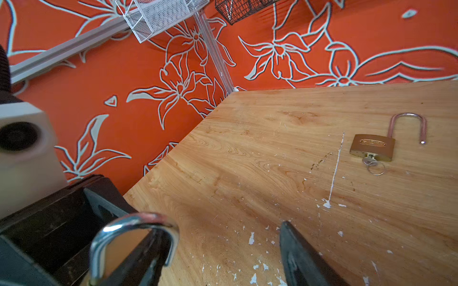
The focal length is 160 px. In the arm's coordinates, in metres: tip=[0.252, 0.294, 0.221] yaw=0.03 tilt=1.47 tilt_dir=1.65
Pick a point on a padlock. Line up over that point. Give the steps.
Padlock: at (374, 147)
Where the gripper would land: below the image
Gap right in the image ≈ 0.213 m
Gap up in the image ≈ 0.180 m
Image right, in the arm's axes = (cos(yaw), sin(yaw)) = (cos(0.03), sin(0.03)) = (1.000, 0.030)
Image up, in the arm's axes = (-sin(yaw), cos(yaw)) = (-0.030, 1.000)
Move = gap right × image right + gap up × image up = 0.213 × (1.000, 0.030) + 0.180 × (-0.030, 1.000) = (0.208, 0.186) m
New position = tip + move = (0.252, 0.294) + (0.208, 0.186) = (0.460, 0.480) m
Distance to move = √(0.208² + 0.186²) = 0.279 m
Already lined up (within 0.02 m)? 0.279 ≥ 0.02, so no
